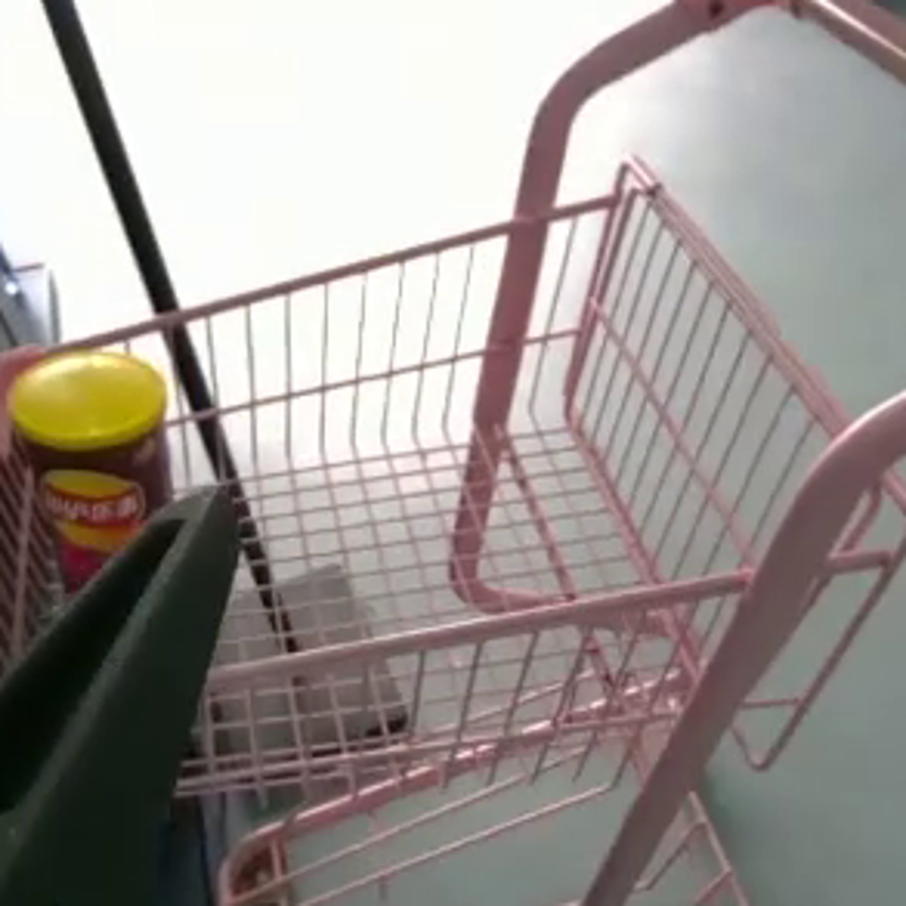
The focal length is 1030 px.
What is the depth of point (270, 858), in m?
1.093
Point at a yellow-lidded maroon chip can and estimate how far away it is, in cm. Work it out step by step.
Location: (91, 397)
Edges: (36, 481), (160, 443)
Apparent size = √((160 - 36)² + (481 - 443)²) = 130 px
Physical size ≈ 5.9 cm
Distance from the camera = focal length · physical size / apparent size = 1030 · 5.9 / 130 = 46.7 cm
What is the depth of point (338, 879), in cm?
110.4
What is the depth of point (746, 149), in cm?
242.0
